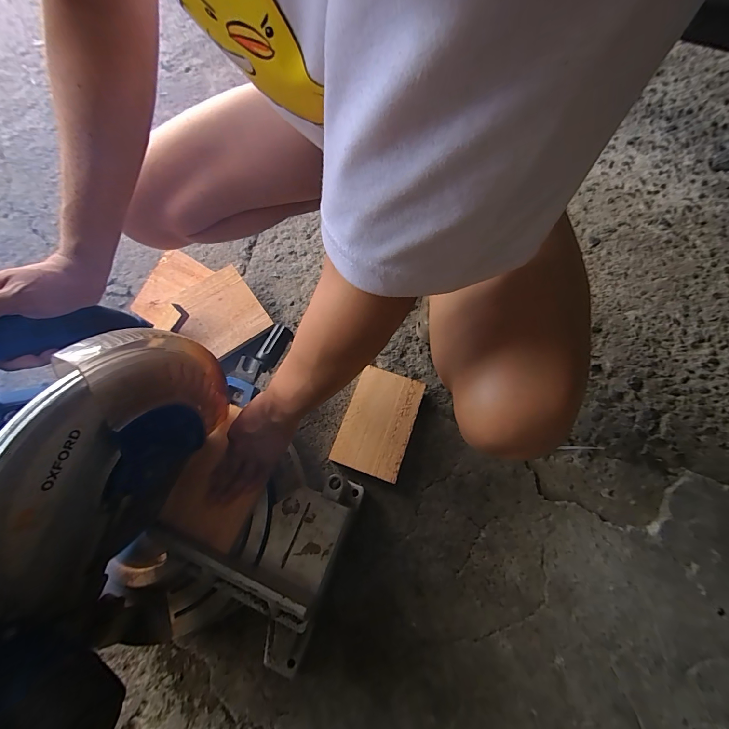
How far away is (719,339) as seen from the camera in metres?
0.620

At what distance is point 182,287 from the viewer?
2.170ft

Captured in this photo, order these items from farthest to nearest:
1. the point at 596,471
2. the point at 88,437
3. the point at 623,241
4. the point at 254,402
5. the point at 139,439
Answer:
the point at 623,241 → the point at 596,471 → the point at 254,402 → the point at 139,439 → the point at 88,437

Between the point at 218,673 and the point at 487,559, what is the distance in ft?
1.356

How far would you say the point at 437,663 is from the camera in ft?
1.557

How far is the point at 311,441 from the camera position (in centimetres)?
59.0

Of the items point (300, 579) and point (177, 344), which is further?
point (300, 579)

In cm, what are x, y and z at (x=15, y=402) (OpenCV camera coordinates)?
(-33.4, 3.6, 33.1)

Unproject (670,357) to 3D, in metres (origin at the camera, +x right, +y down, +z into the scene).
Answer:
(0.544, -0.012, 0.614)

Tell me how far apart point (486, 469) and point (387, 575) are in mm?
222

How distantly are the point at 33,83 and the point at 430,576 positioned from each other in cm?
161.8

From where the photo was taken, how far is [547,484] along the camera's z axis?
554 mm

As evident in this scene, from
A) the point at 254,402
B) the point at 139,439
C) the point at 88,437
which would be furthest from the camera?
the point at 254,402

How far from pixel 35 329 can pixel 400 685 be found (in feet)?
2.004

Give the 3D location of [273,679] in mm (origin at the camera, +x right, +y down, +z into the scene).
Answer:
(-126, 433, 476)

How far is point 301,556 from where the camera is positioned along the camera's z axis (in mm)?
451

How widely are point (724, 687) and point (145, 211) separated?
96.5 centimetres

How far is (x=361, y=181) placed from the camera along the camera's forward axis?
148mm

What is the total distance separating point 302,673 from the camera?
0.476 meters

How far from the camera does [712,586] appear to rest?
49.2cm

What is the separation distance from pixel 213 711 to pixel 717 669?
67.4 centimetres

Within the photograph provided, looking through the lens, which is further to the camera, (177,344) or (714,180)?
(714,180)

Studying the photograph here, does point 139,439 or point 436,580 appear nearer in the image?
point 139,439
